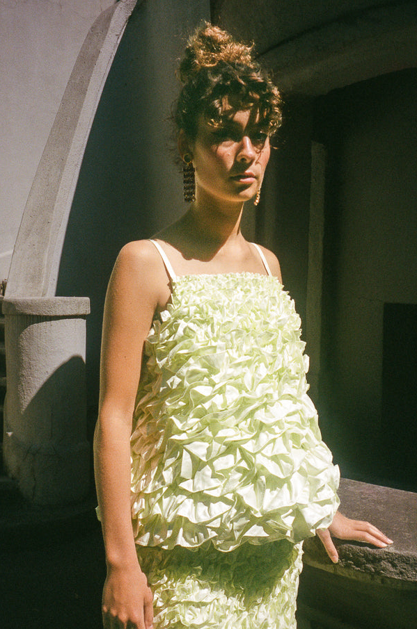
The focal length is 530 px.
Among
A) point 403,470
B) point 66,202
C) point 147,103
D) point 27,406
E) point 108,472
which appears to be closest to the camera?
point 108,472

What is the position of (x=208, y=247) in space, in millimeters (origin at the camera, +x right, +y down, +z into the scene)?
(0, -188, 1482)

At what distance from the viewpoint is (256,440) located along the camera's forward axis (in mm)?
1241

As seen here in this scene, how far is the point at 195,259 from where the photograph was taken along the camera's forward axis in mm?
1429

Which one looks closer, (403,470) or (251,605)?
(251,605)

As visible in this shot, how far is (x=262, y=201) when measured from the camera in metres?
3.22

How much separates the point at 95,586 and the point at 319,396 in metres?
1.82

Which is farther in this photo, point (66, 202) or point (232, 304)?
point (66, 202)

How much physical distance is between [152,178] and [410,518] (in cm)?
473

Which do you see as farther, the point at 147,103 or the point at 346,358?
the point at 147,103

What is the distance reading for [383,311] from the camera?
3147mm

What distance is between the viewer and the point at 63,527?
12.1 feet

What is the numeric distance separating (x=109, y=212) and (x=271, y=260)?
4.40 meters

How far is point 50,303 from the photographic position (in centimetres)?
381

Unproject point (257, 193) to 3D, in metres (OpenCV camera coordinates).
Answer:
(0.14, -0.34, 1.51)

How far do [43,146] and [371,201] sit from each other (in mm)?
5198

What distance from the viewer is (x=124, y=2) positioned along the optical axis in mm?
5944

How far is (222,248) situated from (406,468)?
6.75ft

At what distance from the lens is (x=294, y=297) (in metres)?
3.22

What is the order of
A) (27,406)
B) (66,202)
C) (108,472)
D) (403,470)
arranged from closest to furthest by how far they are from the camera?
(108,472)
(403,470)
(27,406)
(66,202)

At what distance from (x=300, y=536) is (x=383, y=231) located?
2258mm

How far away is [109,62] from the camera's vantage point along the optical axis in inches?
225

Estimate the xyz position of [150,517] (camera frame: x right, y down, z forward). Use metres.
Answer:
(-0.14, 0.48, 1.21)
